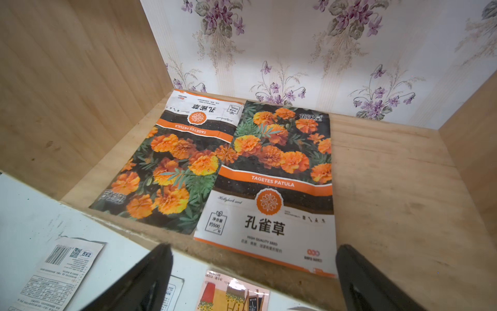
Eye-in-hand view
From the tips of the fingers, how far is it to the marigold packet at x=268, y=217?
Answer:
6 centimeters.
